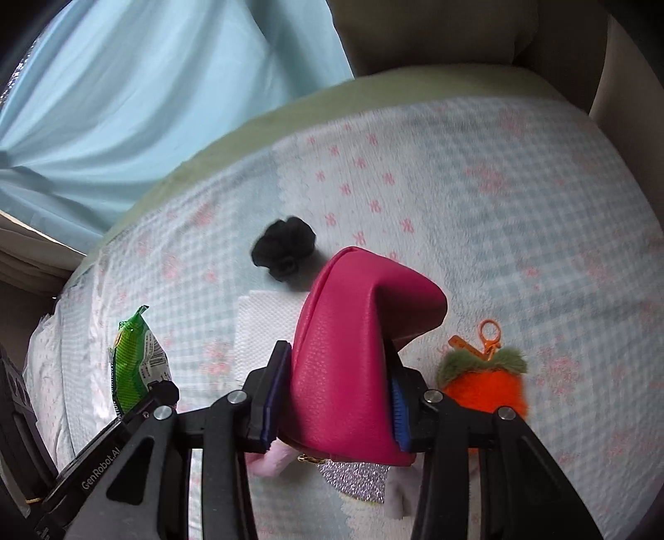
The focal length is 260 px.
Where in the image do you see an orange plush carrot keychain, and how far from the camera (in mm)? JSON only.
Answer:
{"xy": [486, 380], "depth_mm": 143}

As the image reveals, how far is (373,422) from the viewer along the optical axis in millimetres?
75

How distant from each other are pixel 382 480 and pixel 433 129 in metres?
0.383

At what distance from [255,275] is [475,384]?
0.246 meters

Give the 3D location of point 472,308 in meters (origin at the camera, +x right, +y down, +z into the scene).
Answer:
(0.126, 0.022, 0.204)

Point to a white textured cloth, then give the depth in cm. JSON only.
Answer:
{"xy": [262, 328], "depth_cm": 26.4}

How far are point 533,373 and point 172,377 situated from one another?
1.438ft

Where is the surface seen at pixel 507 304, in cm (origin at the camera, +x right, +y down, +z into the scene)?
(16.1, 1.9, 19.3)

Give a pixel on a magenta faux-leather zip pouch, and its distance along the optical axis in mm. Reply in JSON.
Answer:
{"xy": [353, 353], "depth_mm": 88}

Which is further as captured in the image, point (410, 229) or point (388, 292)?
point (410, 229)

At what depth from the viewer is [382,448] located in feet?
0.232

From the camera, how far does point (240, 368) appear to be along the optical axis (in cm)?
26.5

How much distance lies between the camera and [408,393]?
0.256ft

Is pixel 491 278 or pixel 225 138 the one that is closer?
pixel 491 278

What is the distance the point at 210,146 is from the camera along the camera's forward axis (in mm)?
397

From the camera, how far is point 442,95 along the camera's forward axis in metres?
0.258

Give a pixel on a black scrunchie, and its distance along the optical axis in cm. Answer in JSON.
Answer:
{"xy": [284, 247], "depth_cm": 22.9}

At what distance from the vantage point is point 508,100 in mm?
223

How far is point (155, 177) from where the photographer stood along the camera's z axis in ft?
2.135

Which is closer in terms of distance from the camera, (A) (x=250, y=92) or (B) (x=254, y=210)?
(B) (x=254, y=210)

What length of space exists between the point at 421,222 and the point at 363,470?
9.67 inches
